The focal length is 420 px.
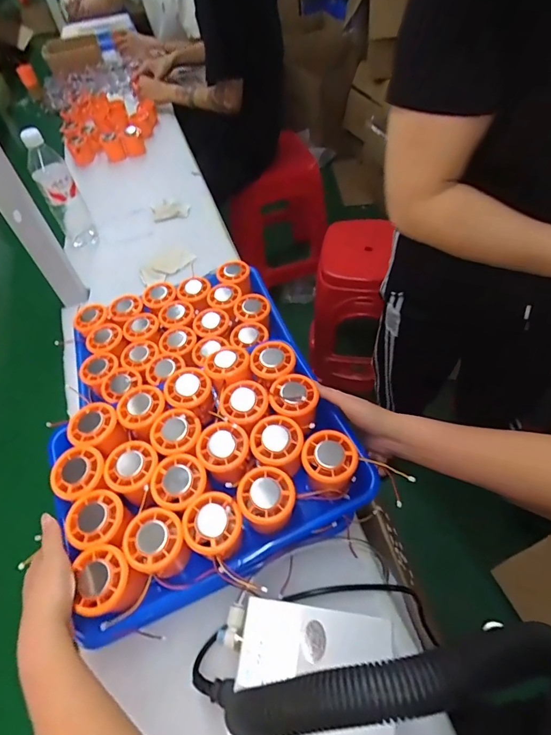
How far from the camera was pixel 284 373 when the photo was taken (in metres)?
0.51

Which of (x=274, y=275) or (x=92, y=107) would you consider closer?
(x=92, y=107)

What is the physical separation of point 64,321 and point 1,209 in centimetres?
20.8

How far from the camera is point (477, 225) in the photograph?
1.570ft

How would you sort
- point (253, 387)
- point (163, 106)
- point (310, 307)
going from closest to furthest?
point (253, 387) < point (163, 106) < point (310, 307)

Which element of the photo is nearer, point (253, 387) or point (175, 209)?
point (253, 387)

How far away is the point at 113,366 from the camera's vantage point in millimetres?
616

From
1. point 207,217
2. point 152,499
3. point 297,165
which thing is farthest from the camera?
point 297,165

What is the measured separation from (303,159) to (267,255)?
410mm

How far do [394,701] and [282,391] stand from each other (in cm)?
30.5

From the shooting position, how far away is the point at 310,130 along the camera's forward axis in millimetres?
2290

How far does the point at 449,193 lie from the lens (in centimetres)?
47.8

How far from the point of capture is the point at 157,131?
3.878 feet

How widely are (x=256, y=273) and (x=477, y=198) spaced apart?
0.38m

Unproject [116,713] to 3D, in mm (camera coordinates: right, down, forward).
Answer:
(-106, 230, 282)

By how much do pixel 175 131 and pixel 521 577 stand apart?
1.36 meters

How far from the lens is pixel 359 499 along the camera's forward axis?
43.9 centimetres

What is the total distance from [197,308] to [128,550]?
1.257 feet

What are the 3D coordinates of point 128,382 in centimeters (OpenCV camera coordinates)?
(-20.7, 2.1, 58.7)

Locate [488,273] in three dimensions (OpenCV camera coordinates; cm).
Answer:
(29.3, -13.0, 58.1)

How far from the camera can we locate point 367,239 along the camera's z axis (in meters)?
1.19

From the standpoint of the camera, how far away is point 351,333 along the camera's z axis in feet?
4.87
